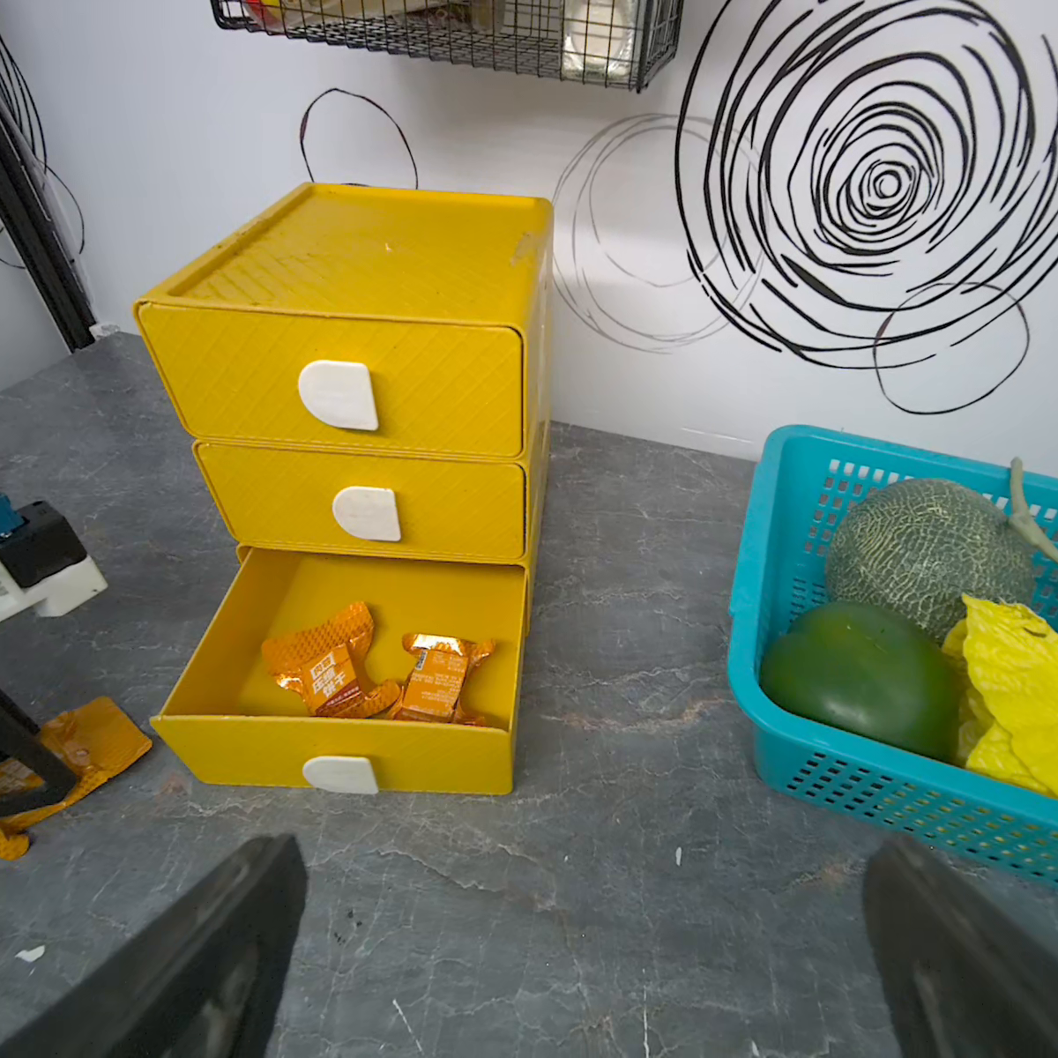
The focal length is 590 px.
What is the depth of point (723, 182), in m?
0.509
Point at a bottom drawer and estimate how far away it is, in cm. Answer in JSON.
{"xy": [237, 729], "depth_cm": 30.6}
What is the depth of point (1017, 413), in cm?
54.6
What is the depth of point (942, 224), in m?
0.483
